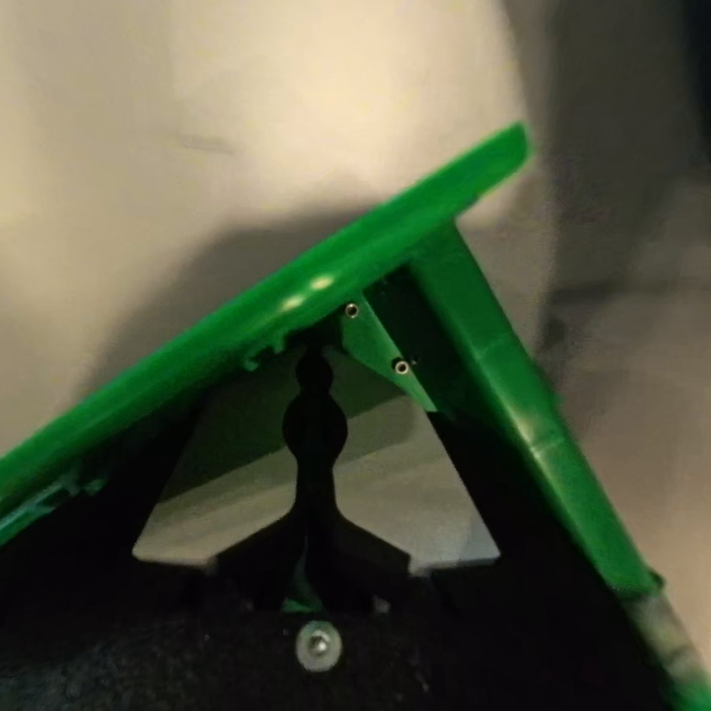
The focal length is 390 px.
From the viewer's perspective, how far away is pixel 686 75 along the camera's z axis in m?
0.167

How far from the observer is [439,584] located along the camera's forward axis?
61 mm

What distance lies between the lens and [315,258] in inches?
2.70

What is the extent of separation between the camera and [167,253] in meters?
0.135

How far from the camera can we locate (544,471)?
96mm

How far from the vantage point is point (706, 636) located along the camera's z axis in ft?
0.680

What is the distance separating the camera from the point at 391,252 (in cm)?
6.8

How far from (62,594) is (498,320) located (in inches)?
3.85

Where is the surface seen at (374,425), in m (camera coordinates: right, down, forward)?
(0.004, 0.017, 0.092)

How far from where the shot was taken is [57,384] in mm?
131

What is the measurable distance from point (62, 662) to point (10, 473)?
32mm

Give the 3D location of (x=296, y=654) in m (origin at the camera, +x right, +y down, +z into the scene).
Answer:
(-0.008, 0.038, 0.047)

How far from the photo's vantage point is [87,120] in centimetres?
12.4

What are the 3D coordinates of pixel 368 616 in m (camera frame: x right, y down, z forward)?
(0.001, 0.036, 0.052)

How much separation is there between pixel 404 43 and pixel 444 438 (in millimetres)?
138

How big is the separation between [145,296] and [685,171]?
21.4 centimetres

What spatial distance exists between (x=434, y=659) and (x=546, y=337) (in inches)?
5.76
